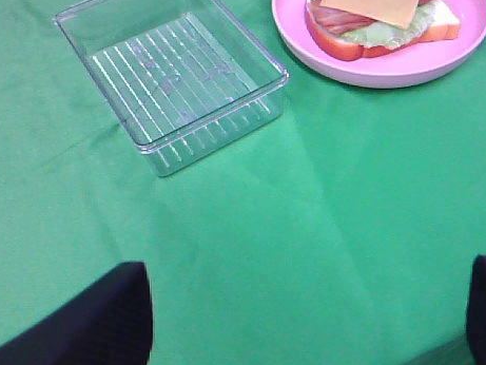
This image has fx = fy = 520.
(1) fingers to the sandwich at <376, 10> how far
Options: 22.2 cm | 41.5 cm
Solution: 41.5 cm
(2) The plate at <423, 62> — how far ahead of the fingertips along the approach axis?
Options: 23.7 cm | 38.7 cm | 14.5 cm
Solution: 38.7 cm
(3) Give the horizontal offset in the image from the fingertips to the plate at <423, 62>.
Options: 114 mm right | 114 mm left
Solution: 114 mm right
